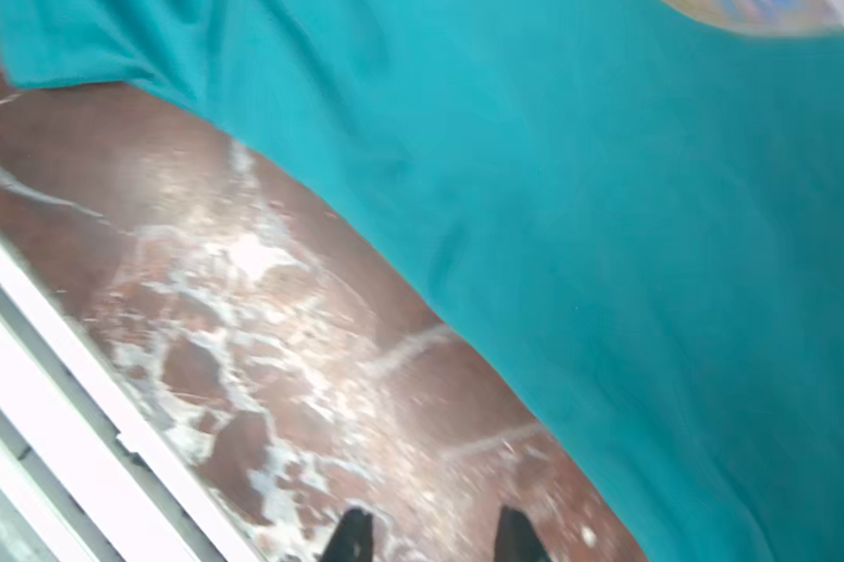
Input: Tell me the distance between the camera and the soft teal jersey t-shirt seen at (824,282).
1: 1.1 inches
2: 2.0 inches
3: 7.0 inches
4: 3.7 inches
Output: 3
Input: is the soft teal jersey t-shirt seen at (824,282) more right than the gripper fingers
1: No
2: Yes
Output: 2
